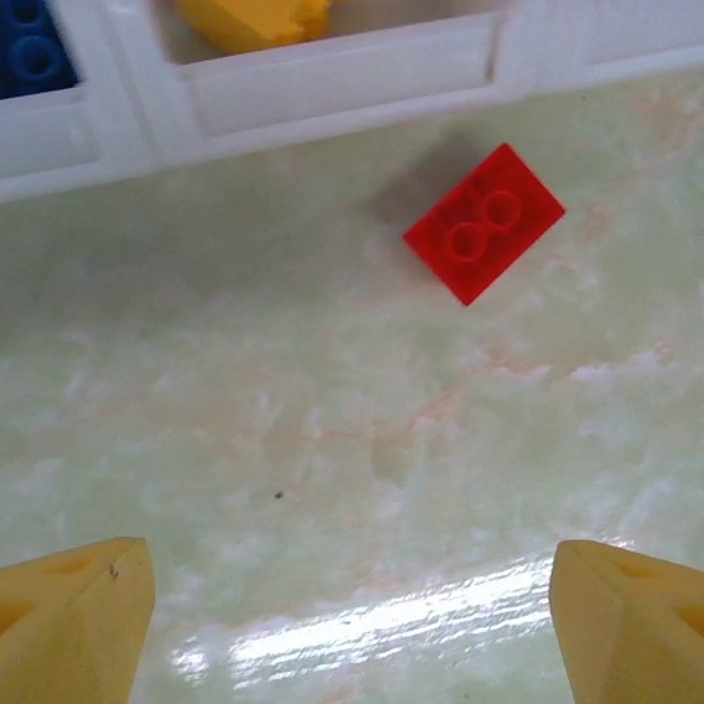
If I flick the red brick at (484, 223) sideways toward whichever left-or-right border of the image is farthest, does it go left or right?
A) right B) left
B) left
If this photo were printed on thin paper and viewed from the printed side, on which side would the red brick at (484, 223) be: left or right?
A) right B) left
A) right
